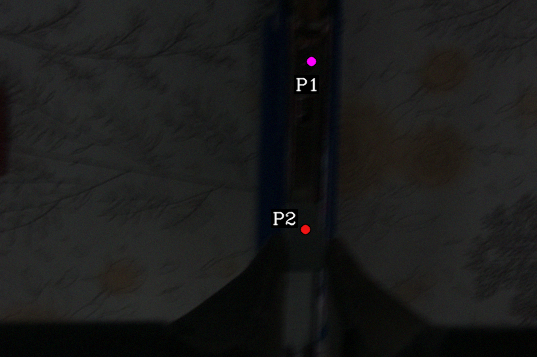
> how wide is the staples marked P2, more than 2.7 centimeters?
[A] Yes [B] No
B
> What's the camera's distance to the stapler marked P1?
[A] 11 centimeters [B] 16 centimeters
B
